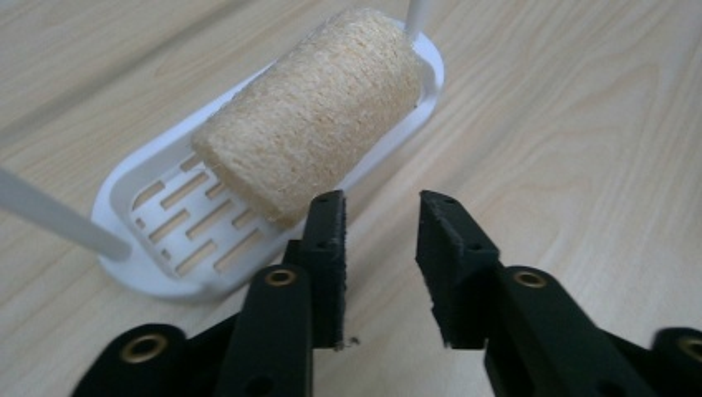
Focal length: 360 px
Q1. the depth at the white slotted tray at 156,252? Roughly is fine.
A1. It's roughly 138 mm from the lens.

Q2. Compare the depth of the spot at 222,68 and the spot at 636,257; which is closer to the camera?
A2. The spot at 636,257 is in front.

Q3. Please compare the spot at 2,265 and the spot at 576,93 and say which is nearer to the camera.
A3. The closer one is the spot at 2,265.

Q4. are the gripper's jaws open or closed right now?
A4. open

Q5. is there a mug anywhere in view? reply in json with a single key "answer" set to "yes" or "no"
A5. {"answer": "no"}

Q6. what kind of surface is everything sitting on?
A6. a light wood-grain surface

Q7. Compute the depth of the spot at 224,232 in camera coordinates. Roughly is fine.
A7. Maybe 145 mm.

